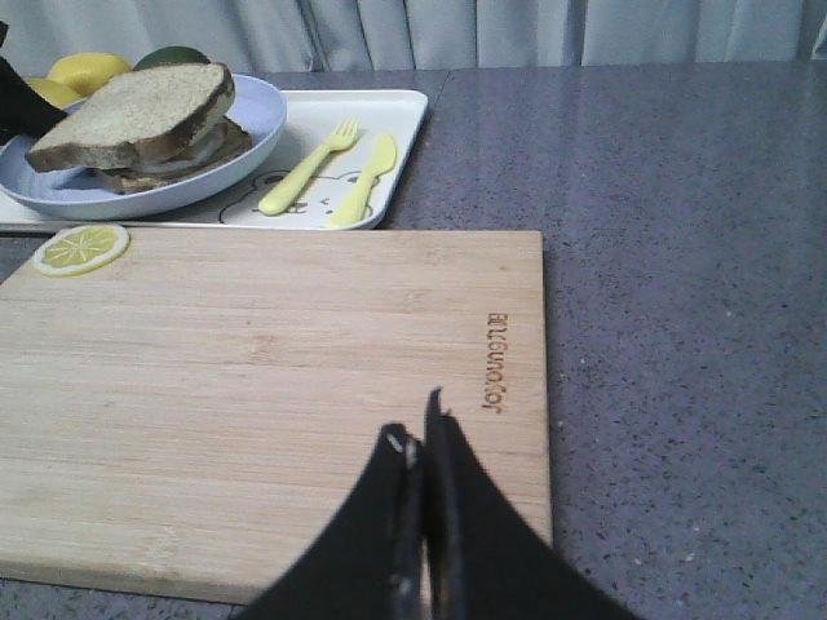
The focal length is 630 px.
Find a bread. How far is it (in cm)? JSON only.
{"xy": [136, 109], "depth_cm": 49.3}
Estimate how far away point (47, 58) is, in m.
0.808
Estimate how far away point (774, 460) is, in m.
0.269
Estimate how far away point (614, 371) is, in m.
0.318
